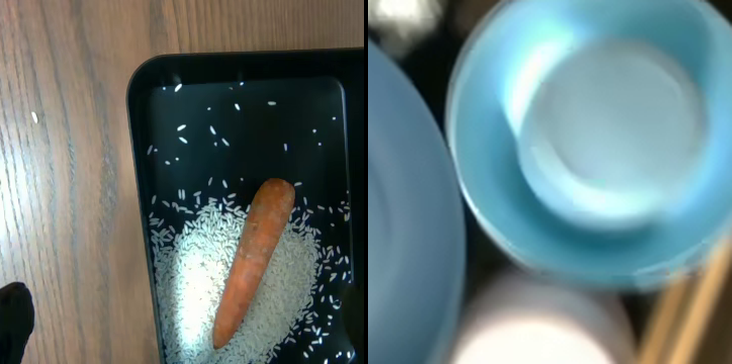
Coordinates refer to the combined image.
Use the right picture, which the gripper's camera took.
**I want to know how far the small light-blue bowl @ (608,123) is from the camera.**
The depth is 0.211 meters.

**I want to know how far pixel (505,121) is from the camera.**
The depth is 0.268 meters.

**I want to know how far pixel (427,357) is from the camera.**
The depth is 0.256 meters.

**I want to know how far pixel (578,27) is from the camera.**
The depth is 0.266 meters.

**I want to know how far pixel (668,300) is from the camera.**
The depth is 0.295 meters.

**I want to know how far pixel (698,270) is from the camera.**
The depth is 0.294 meters.

